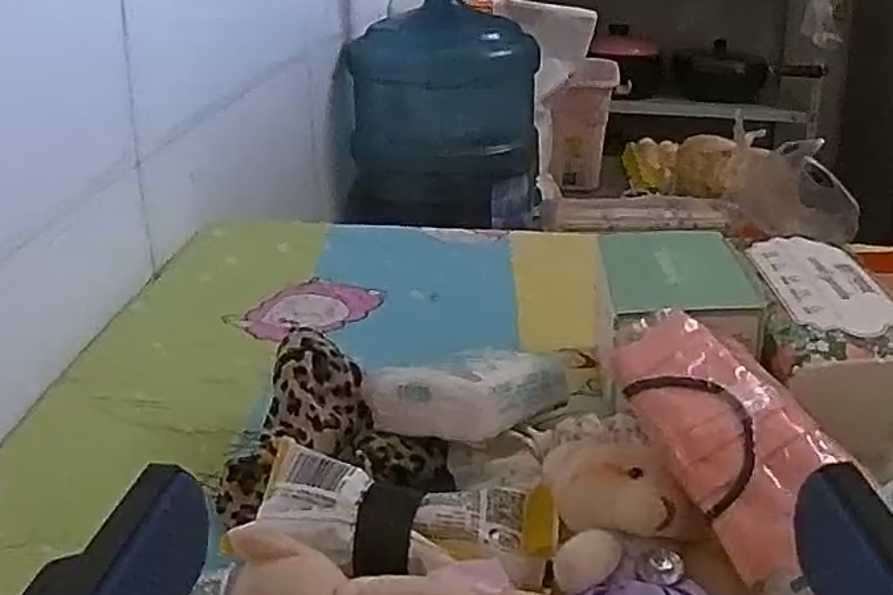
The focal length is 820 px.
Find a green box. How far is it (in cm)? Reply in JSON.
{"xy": [680, 284], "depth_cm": 34.9}
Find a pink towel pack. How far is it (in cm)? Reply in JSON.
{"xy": [726, 436], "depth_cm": 25.0}
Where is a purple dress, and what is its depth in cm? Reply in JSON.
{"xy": [633, 582], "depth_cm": 23.4}
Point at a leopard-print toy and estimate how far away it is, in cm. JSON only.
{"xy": [315, 416], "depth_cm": 30.8}
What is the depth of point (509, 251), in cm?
55.3
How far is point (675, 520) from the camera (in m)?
0.25
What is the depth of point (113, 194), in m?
0.46
